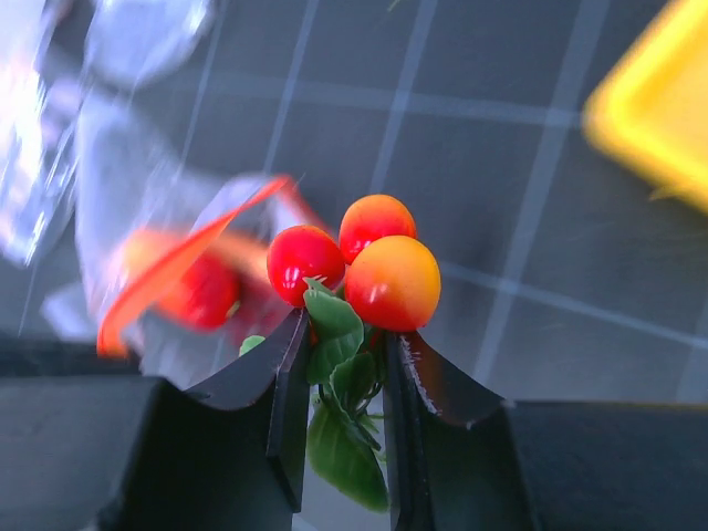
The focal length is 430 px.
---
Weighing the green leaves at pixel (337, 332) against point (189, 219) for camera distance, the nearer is the green leaves at pixel (337, 332).
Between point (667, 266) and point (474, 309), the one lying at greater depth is point (474, 309).
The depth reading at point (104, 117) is 45.5 cm.
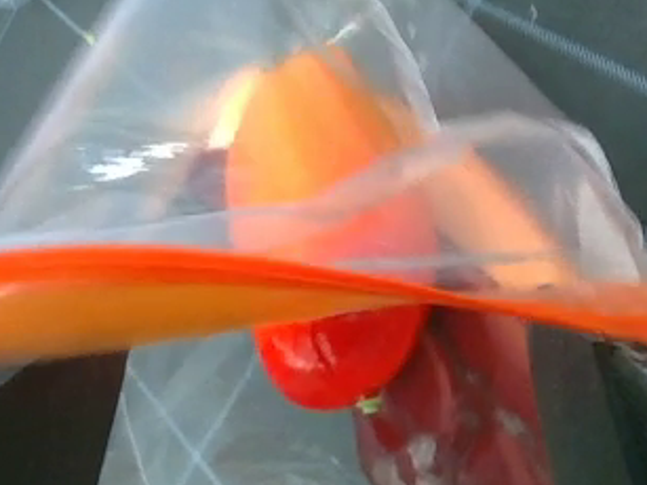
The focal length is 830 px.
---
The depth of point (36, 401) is 10.8 cm.
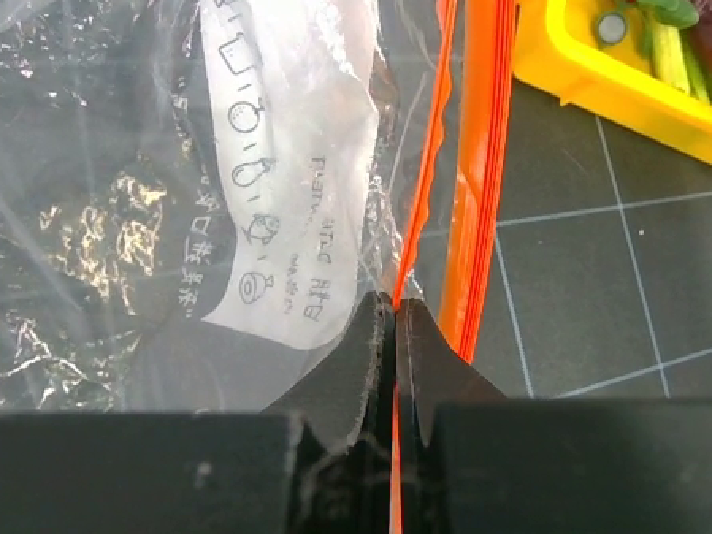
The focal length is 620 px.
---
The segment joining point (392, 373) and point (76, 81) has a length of 27.0 cm.
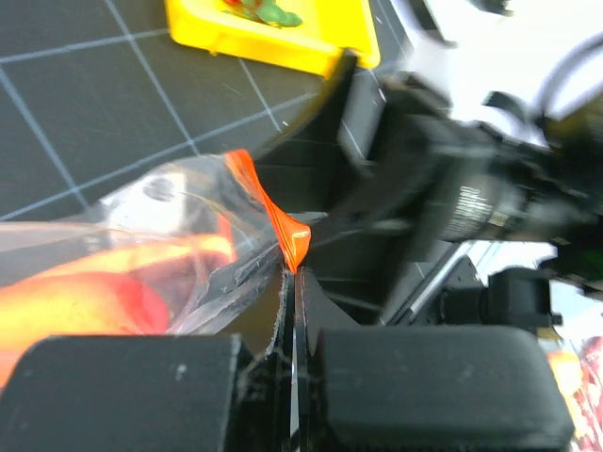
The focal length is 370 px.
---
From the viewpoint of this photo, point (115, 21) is 32.8 cm away.
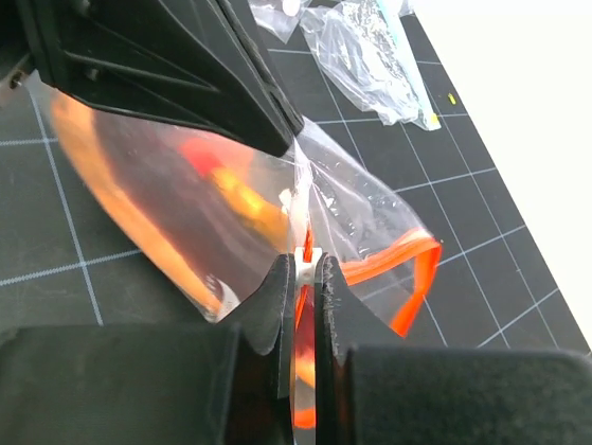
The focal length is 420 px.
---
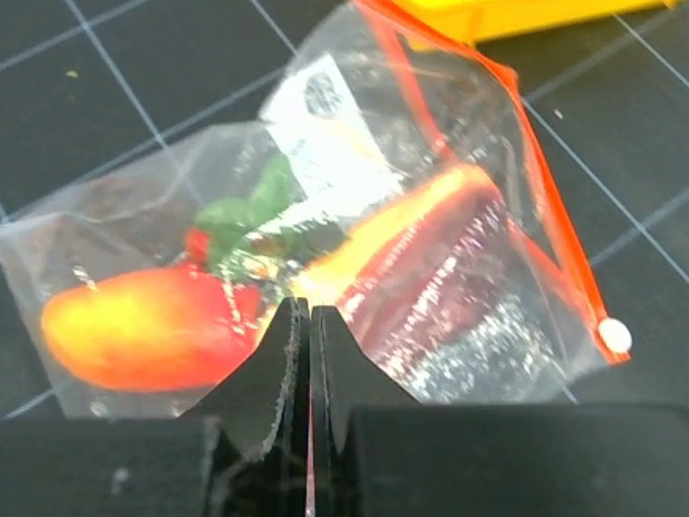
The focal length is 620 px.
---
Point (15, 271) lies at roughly 33.9 cm from the camera.
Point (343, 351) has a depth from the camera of 11.1 cm.
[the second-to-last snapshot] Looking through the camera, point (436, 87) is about 66.7 cm away.
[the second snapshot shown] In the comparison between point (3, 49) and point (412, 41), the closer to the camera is point (412, 41).
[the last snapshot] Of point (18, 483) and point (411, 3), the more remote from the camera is point (411, 3).
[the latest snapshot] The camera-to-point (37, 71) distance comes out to 39.9 cm.
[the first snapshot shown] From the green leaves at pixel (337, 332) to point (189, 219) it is 32.6 cm.
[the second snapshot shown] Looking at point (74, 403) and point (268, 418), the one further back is point (268, 418).
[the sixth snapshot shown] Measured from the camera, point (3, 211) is 36.2 cm away.
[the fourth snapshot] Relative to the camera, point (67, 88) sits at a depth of 29.5 cm.
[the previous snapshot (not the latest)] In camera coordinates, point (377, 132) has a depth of 54.2 cm.
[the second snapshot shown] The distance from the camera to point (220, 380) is 34.9 cm.
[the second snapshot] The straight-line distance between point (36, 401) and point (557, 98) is 21.6 cm.
